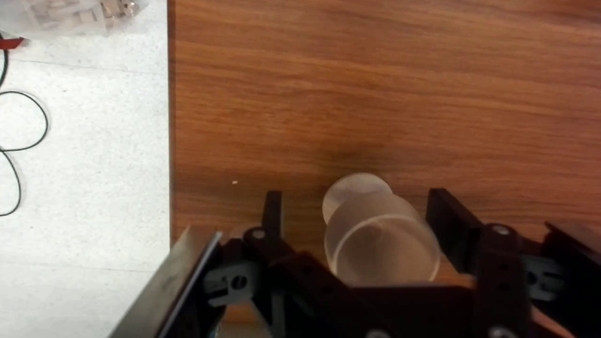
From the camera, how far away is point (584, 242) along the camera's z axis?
0.365ft

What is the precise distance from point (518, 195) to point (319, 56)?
0.14 meters

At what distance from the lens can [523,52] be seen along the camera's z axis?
0.17 m

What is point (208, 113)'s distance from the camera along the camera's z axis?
17.9 cm

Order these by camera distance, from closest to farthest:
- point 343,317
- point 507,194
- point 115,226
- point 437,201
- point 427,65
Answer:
point 343,317
point 437,201
point 427,65
point 507,194
point 115,226

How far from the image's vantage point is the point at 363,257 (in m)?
0.15

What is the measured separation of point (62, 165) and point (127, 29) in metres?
0.43

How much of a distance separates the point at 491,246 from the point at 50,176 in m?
1.15

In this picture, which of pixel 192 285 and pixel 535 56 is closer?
pixel 192 285

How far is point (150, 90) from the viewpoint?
0.91 metres

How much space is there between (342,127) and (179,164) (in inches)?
3.54

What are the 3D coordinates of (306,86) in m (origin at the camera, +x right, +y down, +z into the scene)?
(0.003, -0.043, 0.176)

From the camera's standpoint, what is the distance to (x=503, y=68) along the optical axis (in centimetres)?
17.7

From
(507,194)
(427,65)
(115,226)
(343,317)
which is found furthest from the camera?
(115,226)

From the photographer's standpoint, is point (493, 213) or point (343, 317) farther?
point (493, 213)

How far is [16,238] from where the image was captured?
3.372 ft

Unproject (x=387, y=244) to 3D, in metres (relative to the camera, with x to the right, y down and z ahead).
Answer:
(0.037, 0.031, 0.145)

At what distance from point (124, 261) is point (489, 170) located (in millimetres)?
1114

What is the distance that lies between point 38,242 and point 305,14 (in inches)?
47.53

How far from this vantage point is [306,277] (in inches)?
3.52

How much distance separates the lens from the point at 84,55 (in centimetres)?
87.5

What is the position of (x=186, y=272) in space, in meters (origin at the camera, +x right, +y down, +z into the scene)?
(-0.033, 0.029, 0.098)

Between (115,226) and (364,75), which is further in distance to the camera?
(115,226)
